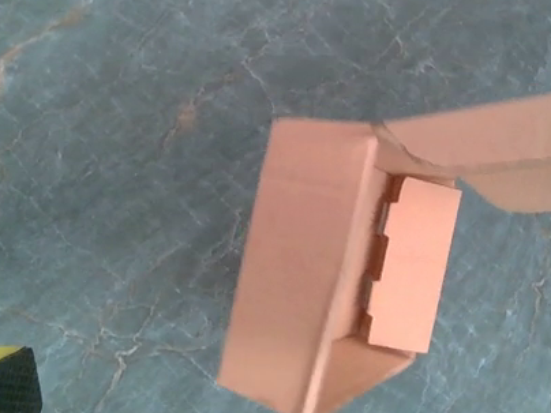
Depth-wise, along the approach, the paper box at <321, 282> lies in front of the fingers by 7.9 centimeters.
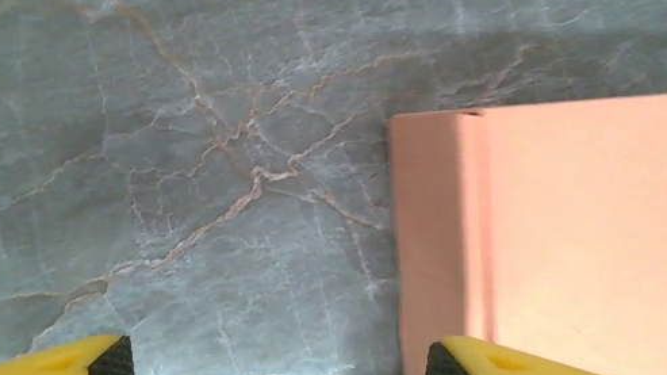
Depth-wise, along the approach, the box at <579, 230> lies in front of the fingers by 5.4 centimeters.
